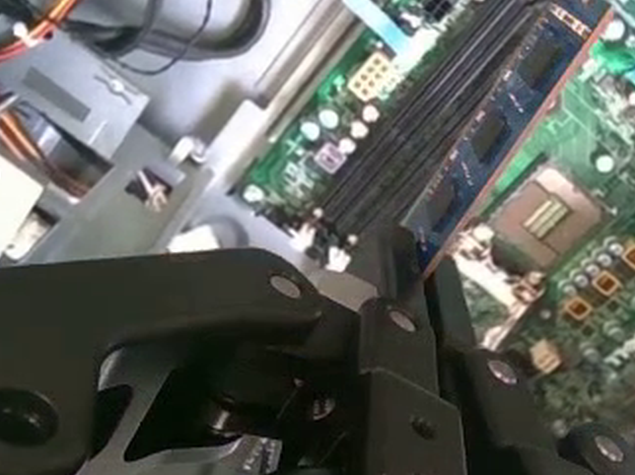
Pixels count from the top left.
**Question:** Quick one: depth of the surface at [89, 170], in meters? Answer in JSON.
**Answer:** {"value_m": 0.367}

**Question:** Quick one: depth of the ram at [505, 119], in meters? Answer in JSON.
**Answer:** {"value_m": 0.148}

**Question:** Quick one: depth of the surface at [450, 44], in meters? Answer in JSON.
**Answer:** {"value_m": 0.327}

